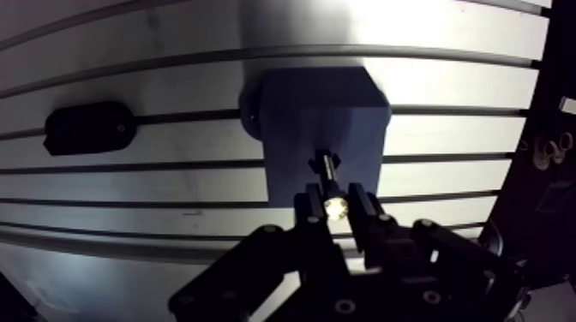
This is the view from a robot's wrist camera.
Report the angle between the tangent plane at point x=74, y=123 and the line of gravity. 56°.
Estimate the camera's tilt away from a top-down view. 36°.
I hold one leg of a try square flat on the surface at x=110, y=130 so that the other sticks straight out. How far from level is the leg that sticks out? 75°.
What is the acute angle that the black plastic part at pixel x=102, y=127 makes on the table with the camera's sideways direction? 1°.
